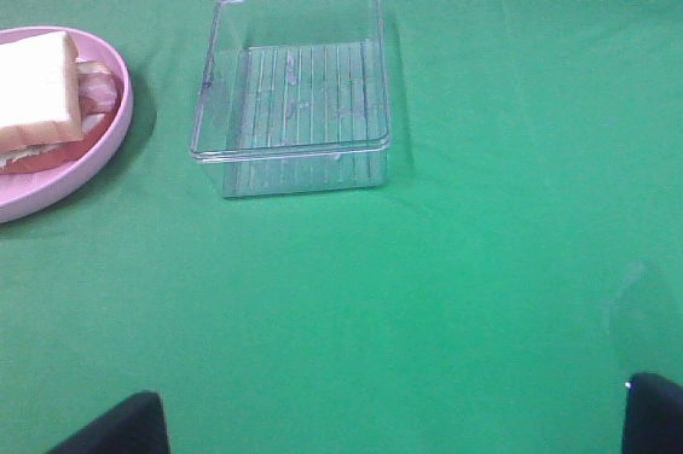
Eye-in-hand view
From the hand's current position, the plate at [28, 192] is to the left.
Along where the gripper points, the separation between its tips and the plate is 300 millimetres.
